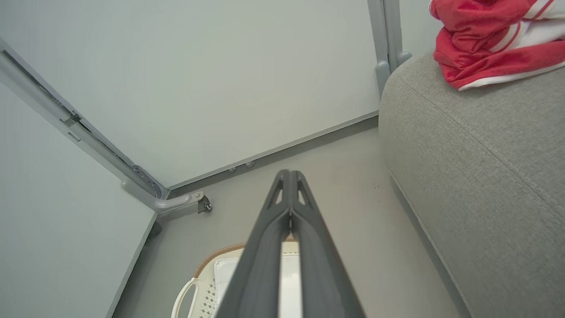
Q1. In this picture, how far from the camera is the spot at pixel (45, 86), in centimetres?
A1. The spot at pixel (45, 86) appears at a camera distance of 63.4 centimetres.

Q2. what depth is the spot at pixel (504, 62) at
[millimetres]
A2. Along the camera's viewing axis, the spot at pixel (504, 62) is 226 millimetres out.

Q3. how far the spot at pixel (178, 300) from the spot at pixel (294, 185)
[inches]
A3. The real-world distance between the spot at pixel (178, 300) and the spot at pixel (294, 185) is approximately 18.8 inches.

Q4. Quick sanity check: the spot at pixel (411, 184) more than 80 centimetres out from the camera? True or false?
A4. false

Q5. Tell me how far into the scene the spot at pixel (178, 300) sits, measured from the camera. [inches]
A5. The z-distance from the camera to the spot at pixel (178, 300) is 16.6 inches.

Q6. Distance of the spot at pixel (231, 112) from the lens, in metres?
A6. The range from the camera to the spot at pixel (231, 112) is 0.739 metres.

